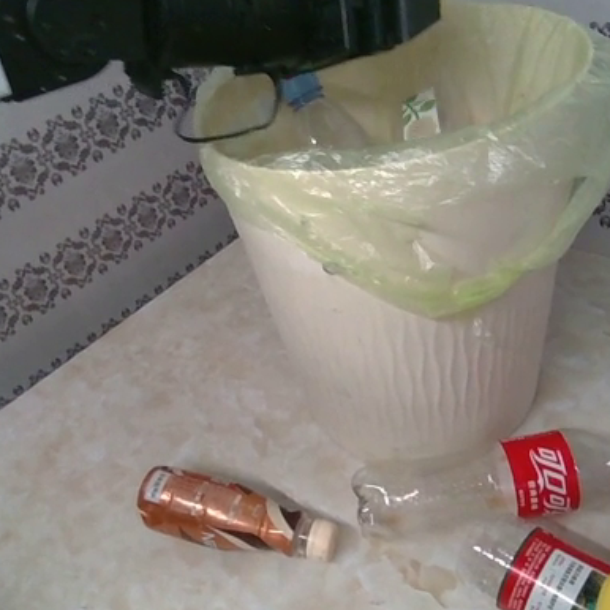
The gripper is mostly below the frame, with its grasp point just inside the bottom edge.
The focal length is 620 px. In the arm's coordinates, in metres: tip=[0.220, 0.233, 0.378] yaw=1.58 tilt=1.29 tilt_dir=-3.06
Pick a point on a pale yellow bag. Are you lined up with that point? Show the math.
Pale yellow bag: pixel (413, 223)
Where the gripper would land if it went straight down: below the picture
Gap right in the picture ≈ 0.048 m
Gap up in the picture ≈ 0.250 m
Picture right, in the arm's axes = (cos(yaw), sin(yaw)) = (cos(1.58), sin(1.58)) = (-0.009, 1.000)
Picture up, in the arm's axes = (-sin(yaw), cos(yaw)) = (-1.000, -0.009)
Move = gap right · picture right + gap up · picture up = 0.048 · (-0.009, 1.000) + 0.250 · (-1.000, -0.009) = (-0.250, 0.046) m
Goal = tip + move = (0.220, 0.233) + (-0.250, 0.046) = (-0.030, 0.279) m
Distance to move = √((-0.250)² + 0.046²) = 0.254 m
Lined up (within 0.02 m)? 0.254 ≥ 0.02, so no
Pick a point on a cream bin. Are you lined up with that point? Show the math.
Cream bin: pixel (397, 365)
Where the gripper would land if it went straight down: below the picture
Gap right in the picture ≈ 0.031 m
Gap up in the picture ≈ 0.278 m
Picture right, in the arm's axes = (cos(yaw), sin(yaw)) = (cos(1.58), sin(1.58)) = (-0.009, 1.000)
Picture up, in the arm's axes = (-sin(yaw), cos(yaw)) = (-1.000, -0.009)
Move = gap right · picture right + gap up · picture up = 0.031 · (-0.009, 1.000) + 0.278 · (-1.000, -0.009) = (-0.278, 0.028) m
Goal = tip + move = (0.220, 0.233) + (-0.278, 0.028) = (-0.058, 0.261) m
Distance to move = √((-0.278)² + 0.028²) = 0.279 m
Lined up (within 0.02 m)? 0.279 ≥ 0.02, so no
